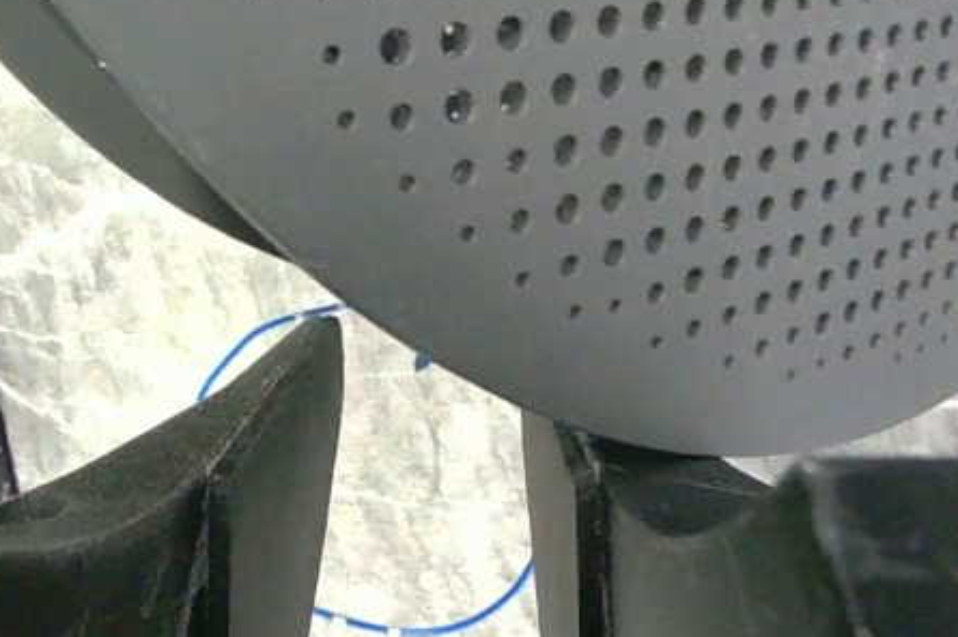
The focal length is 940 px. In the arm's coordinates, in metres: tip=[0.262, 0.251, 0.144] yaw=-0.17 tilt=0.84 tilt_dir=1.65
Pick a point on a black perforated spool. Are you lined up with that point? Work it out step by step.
Black perforated spool: pixel (674, 33)
Spot straight below the gripper: (572, 256)
Gap right in the image ≈ 0.042 m
Gap up in the image ≈ 0.039 m
Image right, in the arm's axes = (cos(yaw), sin(yaw)) = (cos(-0.17), sin(-0.17)) = (0.986, -0.169)
Image up, in the arm's axes = (-sin(yaw), cos(yaw)) = (0.169, 0.986)
Move = gap right × image right + gap up × image up = 0.042 × (0.986, -0.169) + 0.039 × (0.169, 0.986) = (0.048, 0.031) m
Target = tip + move = (0.262, 0.251) + (0.048, 0.031) = (0.310, 0.282) m
Distance to move = √(0.048² + 0.031²) = 0.057 m
Lined up (within 0.02 m)? 0.057 ≥ 0.02, so no
